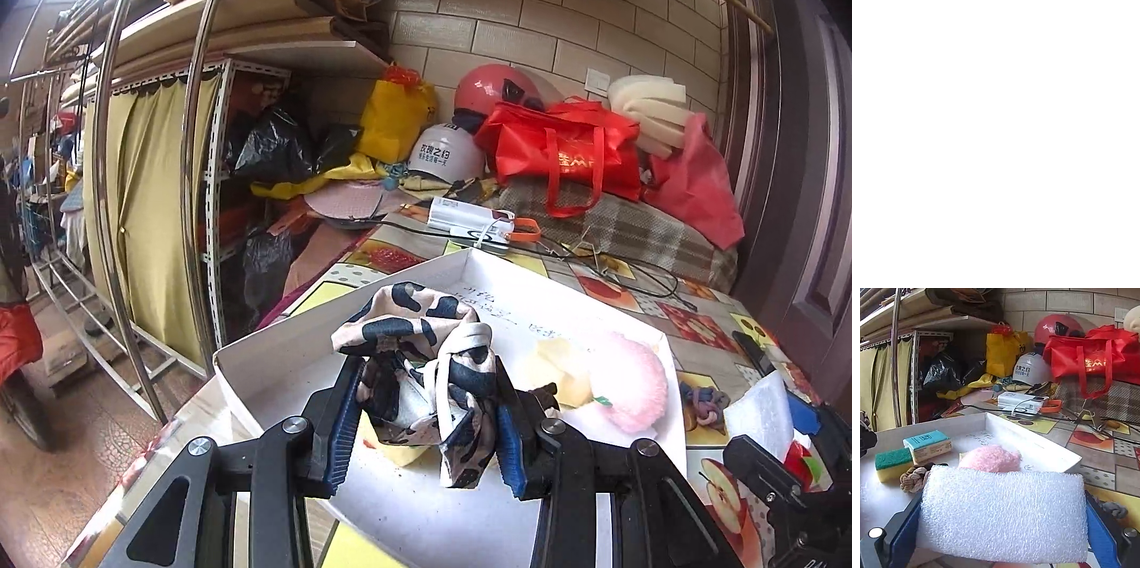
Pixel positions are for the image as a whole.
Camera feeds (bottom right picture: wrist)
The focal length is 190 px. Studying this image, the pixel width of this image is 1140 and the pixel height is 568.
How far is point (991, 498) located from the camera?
0.095 metres

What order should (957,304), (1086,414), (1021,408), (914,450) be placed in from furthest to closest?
(957,304), (1021,408), (1086,414), (914,450)

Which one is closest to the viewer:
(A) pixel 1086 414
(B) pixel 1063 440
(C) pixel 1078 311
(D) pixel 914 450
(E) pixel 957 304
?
(D) pixel 914 450

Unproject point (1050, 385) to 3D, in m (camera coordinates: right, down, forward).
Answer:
(0.232, -0.197, 0.863)

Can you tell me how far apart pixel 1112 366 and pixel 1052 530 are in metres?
0.663

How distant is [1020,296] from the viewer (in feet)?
3.289

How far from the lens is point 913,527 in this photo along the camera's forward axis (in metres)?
0.079

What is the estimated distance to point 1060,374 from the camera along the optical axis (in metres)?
0.701

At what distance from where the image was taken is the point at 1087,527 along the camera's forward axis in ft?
0.275

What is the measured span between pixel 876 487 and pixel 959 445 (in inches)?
6.87

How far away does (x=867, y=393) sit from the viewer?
1.311 m

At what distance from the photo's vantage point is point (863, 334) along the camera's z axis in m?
1.062

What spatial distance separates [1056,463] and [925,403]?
1009 mm

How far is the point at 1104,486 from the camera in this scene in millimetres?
258

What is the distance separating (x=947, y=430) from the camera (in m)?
0.388

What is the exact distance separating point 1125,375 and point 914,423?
42.72 inches

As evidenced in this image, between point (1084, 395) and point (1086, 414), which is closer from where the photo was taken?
point (1086, 414)

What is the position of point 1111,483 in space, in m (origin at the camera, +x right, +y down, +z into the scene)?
(0.177, 0.086, 0.263)

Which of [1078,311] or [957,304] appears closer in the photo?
[957,304]

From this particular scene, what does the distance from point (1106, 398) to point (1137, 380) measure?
0.496 feet

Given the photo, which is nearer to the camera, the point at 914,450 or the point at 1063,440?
the point at 914,450

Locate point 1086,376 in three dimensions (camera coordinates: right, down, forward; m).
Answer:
(0.318, -0.193, 0.650)

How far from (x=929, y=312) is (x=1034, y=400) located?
0.635 meters
